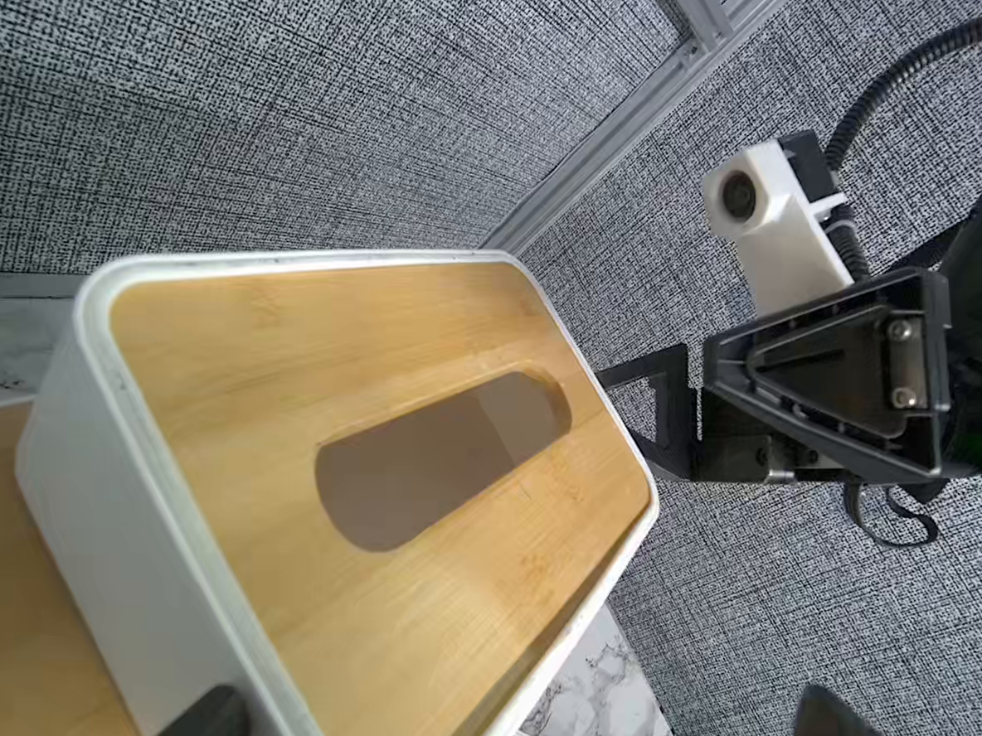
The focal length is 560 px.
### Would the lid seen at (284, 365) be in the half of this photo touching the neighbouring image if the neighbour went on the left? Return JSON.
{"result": "yes"}

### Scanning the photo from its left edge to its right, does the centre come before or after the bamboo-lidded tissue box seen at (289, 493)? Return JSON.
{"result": "after"}

